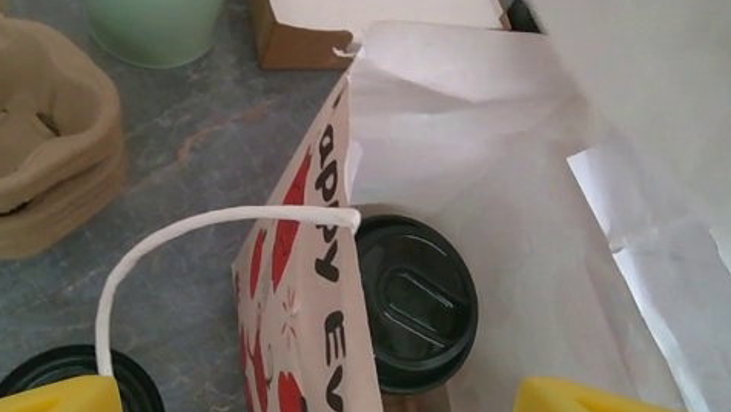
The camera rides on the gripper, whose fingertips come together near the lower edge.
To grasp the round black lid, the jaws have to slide right.
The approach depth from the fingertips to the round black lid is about 0.171 m.
